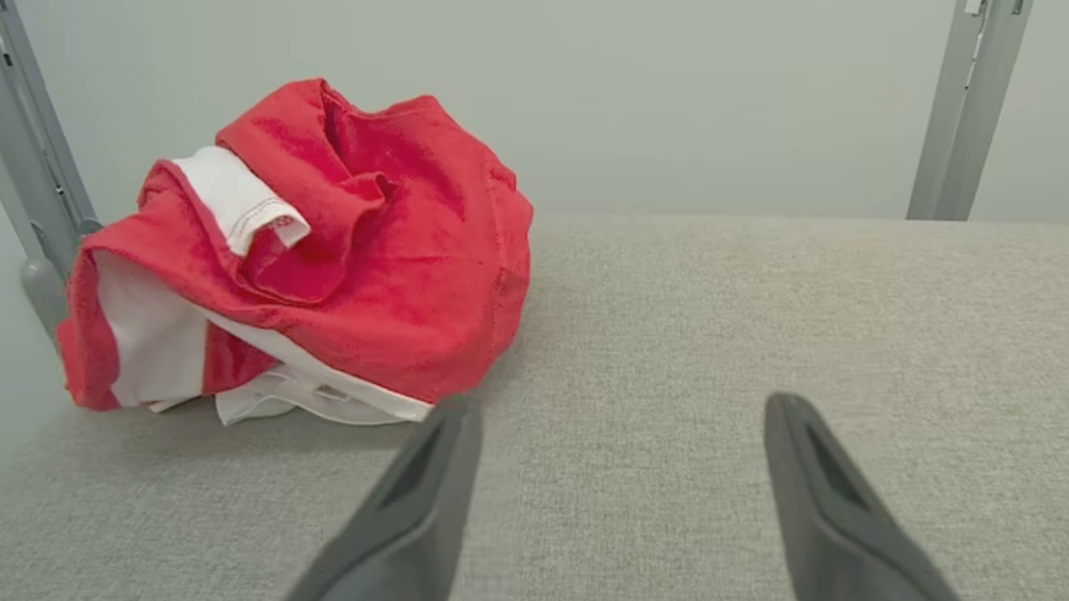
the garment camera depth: 28.0 cm.
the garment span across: 16.1 cm.
